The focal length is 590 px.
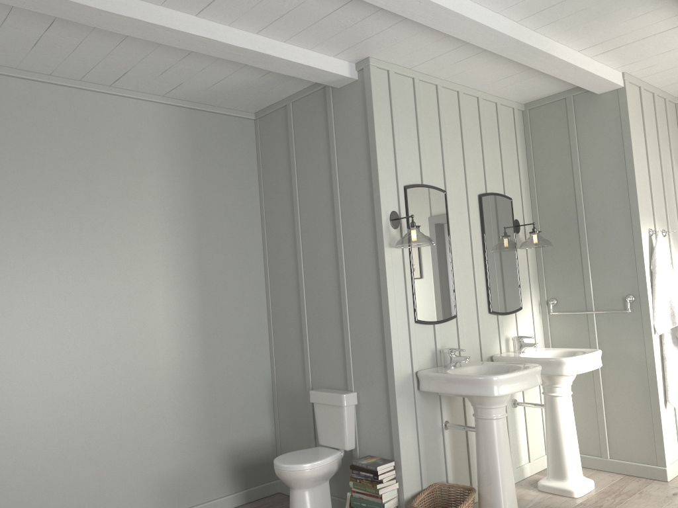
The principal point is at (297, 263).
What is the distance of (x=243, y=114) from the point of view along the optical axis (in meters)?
4.30

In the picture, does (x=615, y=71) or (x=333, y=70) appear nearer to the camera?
(x=333, y=70)

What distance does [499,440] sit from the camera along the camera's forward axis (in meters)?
3.29

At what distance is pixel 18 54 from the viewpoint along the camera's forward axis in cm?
313

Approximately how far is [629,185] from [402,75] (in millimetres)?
1780

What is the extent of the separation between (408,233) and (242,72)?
1.41m

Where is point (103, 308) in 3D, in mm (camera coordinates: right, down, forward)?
(-1167, 273, 3510)

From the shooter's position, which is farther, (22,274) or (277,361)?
(277,361)

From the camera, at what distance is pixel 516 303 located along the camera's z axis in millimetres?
4259

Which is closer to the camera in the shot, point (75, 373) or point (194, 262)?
point (75, 373)

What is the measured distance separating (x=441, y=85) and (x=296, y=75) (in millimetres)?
1089

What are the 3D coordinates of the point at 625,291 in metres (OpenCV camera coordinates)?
(2.27, 0.20, 4.07)

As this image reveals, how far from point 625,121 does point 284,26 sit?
2.56 metres

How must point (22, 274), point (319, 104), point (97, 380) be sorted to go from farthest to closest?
point (319, 104) → point (97, 380) → point (22, 274)

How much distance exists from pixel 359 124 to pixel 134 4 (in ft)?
4.86

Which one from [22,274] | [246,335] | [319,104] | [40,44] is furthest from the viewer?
[246,335]

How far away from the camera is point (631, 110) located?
406 centimetres

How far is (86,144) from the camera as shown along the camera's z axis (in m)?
3.54

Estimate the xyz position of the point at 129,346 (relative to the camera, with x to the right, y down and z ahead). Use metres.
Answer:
(-1.04, 0.51, 3.59)

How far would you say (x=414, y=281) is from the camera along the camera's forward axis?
354cm

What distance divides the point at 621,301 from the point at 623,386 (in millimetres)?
596

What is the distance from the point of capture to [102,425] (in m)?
3.44

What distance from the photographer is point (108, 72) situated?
344 centimetres
